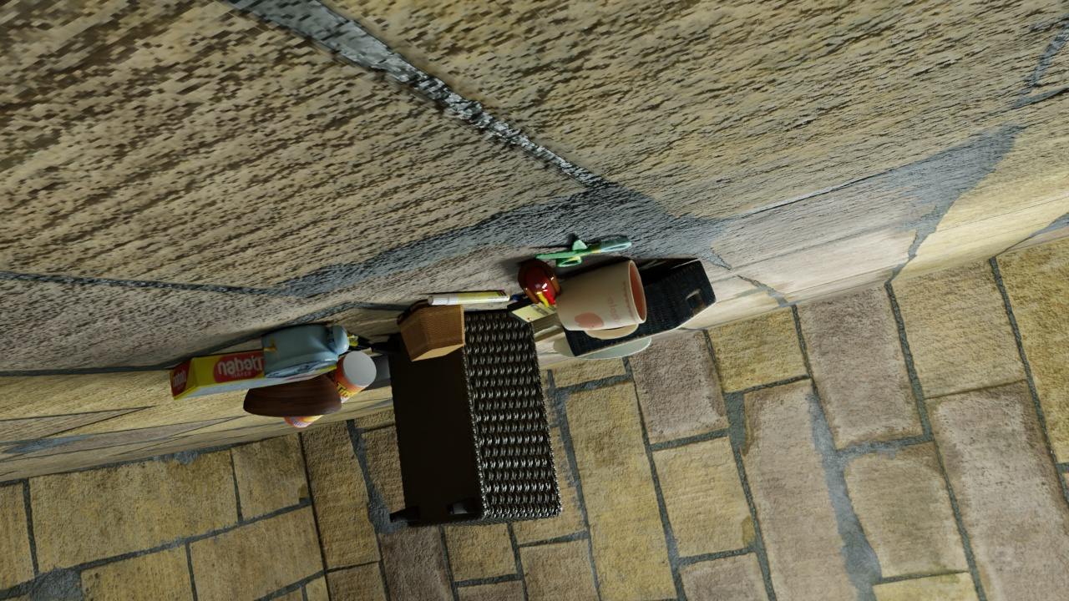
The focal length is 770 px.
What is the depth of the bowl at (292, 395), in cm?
119.4
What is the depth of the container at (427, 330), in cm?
99.3
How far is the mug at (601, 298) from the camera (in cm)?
100.4
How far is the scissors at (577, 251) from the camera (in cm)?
82.9
